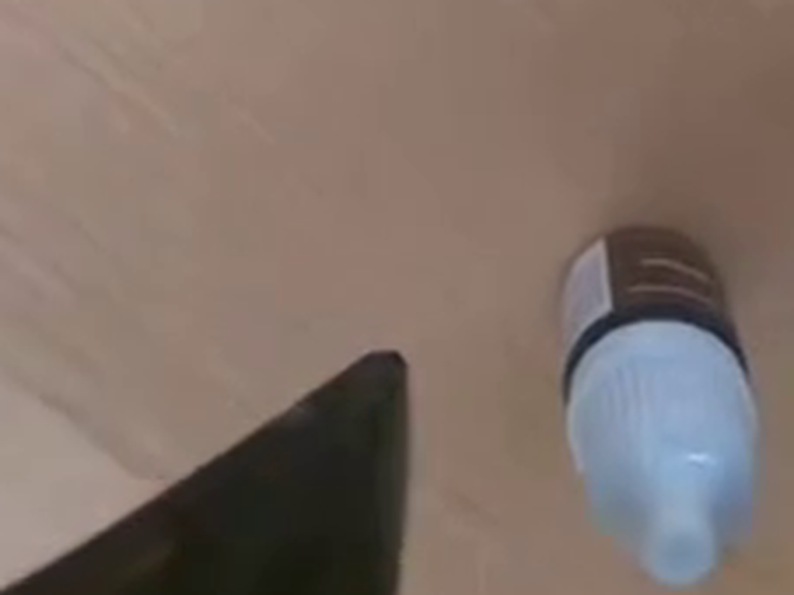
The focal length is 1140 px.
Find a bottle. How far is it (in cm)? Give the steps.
Location: (662, 411)
Edge pixels: (569, 425), (747, 387)
Apparent size = sqrt((747 - 569)^2 + (425 - 387)^2) = 182 px
True size ≈ 1.7 cm
Distance = focal length * true size / apparent size = 1140 * 1.7 / 182 = 10.6 cm
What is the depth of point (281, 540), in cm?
6.8
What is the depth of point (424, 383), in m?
0.14
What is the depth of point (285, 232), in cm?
13.4
